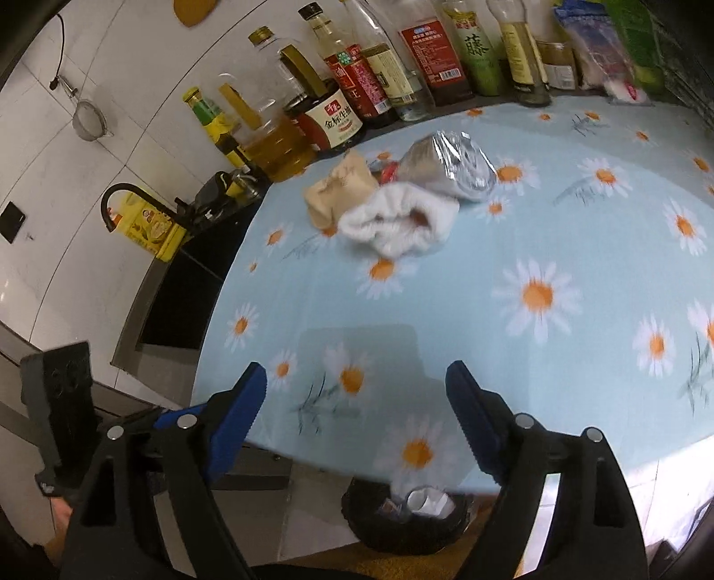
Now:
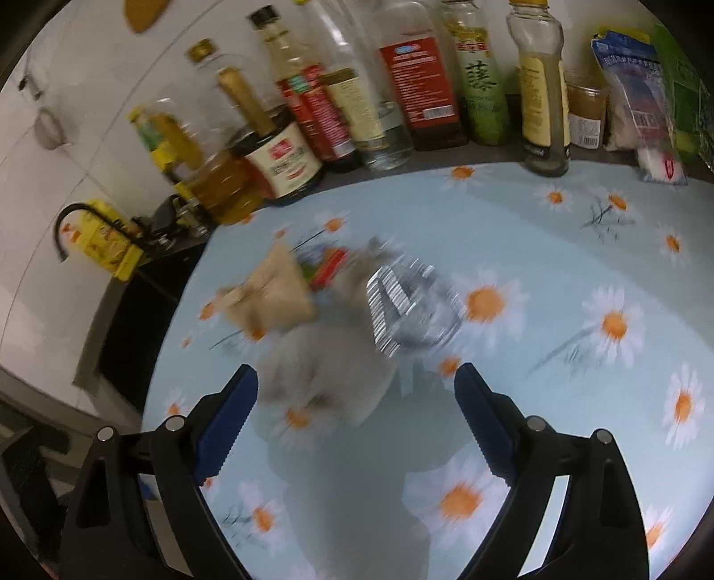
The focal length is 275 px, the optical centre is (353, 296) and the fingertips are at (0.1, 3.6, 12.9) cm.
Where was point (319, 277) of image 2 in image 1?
[384, 176]
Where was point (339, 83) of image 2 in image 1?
[377, 55]
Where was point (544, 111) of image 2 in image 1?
[523, 59]
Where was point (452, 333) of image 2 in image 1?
[492, 185]
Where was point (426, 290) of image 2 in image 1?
[468, 147]
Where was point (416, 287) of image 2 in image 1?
[460, 145]
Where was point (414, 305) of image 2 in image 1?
[462, 156]
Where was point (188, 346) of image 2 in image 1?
[256, 268]
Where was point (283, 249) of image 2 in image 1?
[355, 155]
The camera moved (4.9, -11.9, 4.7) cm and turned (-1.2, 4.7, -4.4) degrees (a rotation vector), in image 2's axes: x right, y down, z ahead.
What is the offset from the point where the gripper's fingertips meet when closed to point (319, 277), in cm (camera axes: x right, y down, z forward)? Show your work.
Same point in image 1: (384, 176)
Lens distortion: too large to triangulate
Depth ≈ 22.6 cm
Right of the camera = (x - centre x) · depth / focal length = (319 - 353) · 22.6 / 275 = -2.8 cm
Down from the camera = (y - centre y) · depth / focal length = (277 - 296) · 22.6 / 275 = -1.6 cm
Offset = (right, down, depth) - fingertips = (-2.8, -1.6, 22.6) - (0.1, 3.6, 12.9) = (-2.9, -5.2, 9.7) cm
Between the fingers? no
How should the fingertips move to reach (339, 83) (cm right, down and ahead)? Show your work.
Same point in image 1: (377, 55)
Lens distortion: too large to triangulate
Depth ≈ 20.7 cm
Right of the camera ≈ -1.4 cm
Down from the camera ≈ -20.6 cm
Offset = (right, down, depth) - fingertips = (-1.4, -20.6, 20.7) - (0.1, 3.6, 12.9) = (-1.5, -24.2, 7.8) cm
Between the fingers? no
